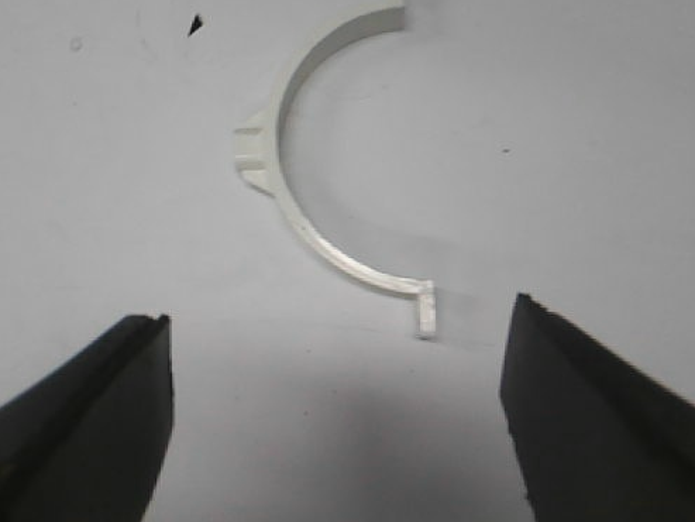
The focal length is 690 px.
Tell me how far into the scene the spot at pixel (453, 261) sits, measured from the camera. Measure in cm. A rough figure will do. 28
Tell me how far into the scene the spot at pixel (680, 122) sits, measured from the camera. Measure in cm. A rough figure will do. 29
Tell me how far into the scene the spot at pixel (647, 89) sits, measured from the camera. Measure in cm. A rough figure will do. 29
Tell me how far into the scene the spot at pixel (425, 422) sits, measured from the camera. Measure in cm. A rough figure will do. 27
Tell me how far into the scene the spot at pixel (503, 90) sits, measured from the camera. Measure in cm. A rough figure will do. 29
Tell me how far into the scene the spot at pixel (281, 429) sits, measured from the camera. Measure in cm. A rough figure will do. 26
